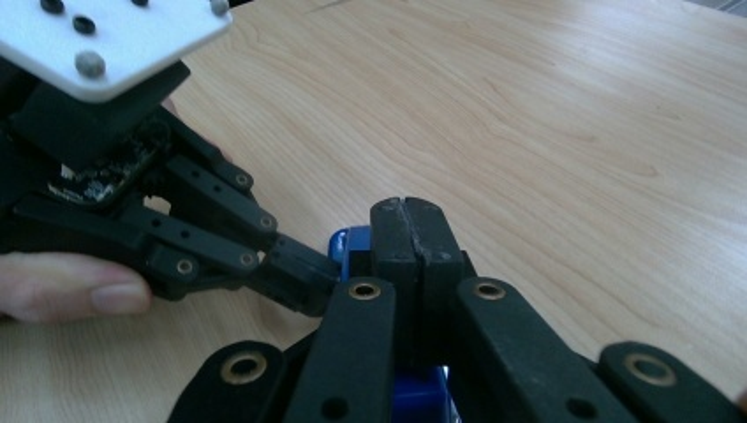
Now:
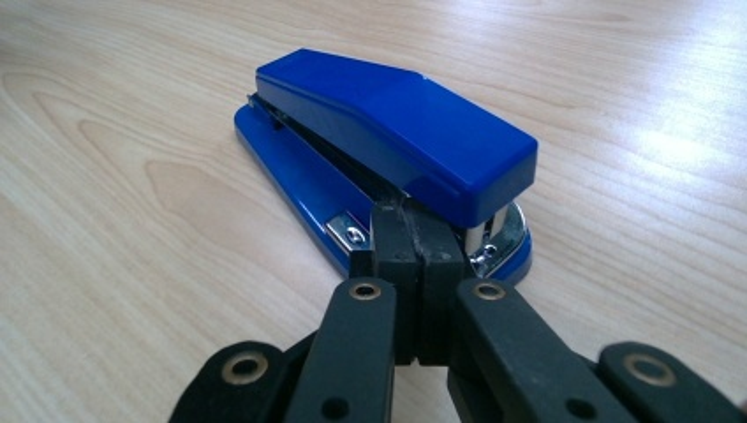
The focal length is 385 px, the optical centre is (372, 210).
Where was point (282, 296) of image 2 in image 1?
out of view
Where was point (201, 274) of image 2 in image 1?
hidden
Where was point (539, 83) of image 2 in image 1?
[629, 283]
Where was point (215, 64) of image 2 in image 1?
[330, 170]
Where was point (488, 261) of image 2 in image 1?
out of view
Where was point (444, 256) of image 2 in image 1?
on the gripper
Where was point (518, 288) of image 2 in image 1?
out of view
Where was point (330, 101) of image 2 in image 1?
hidden
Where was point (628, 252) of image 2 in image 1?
out of view
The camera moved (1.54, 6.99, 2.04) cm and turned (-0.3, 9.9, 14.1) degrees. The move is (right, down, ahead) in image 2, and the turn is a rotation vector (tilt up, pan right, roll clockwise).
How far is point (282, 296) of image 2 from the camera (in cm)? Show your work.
In image 1: out of view, so can't triangulate
Estimated depth ≈ 12.8 cm
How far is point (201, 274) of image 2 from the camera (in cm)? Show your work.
In image 1: hidden, so can't triangulate
Estimated depth ≈ 13.6 cm
